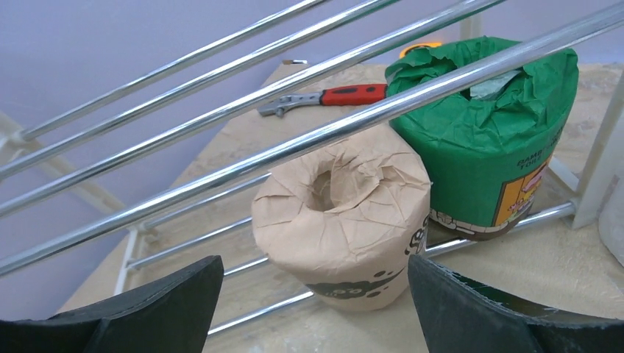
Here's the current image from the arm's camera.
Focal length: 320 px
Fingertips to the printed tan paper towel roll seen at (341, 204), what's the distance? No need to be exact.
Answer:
Approximately 2 in.
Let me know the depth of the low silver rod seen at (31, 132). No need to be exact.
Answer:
Roughly 12 in from the viewpoint.
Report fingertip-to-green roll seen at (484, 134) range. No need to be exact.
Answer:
My estimate: 5 in.
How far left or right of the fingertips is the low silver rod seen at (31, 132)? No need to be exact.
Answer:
Something like 10 in to the left.
